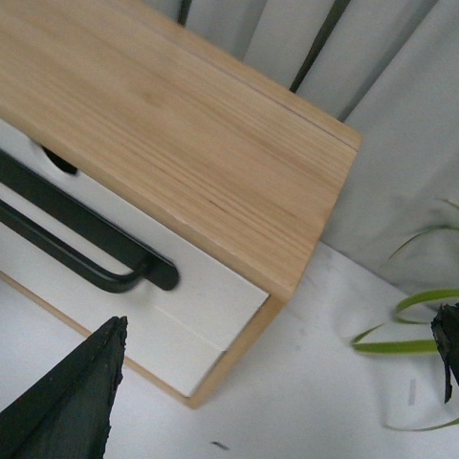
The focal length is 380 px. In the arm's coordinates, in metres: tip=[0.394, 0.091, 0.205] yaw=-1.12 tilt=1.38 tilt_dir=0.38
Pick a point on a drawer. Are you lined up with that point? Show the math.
Drawer: pixel (216, 288)
Spot straight below the gripper: (179, 427)
Offset right in the image ≈ 0.021 m
Offset up in the image ≈ 0.099 m
Image right, in the arm's axes = (cos(yaw), sin(yaw)) = (cos(-1.12), sin(-1.12)) = (0.436, -0.900)
Image up, in the arm's axes = (-sin(yaw), cos(yaw)) = (0.900, 0.436)
Move = offset right × image right + offset up × image up = 0.021 × (0.436, -0.900) + 0.099 × (0.900, 0.436) = (0.098, 0.024) m
New position = tip + move = (0.394, 0.091) + (0.098, 0.024) = (0.492, 0.115) m
Length of the move = √(0.098² + 0.024²) = 0.101 m
Lined up (within 0.02 m)? 0.101 ≥ 0.02, so no
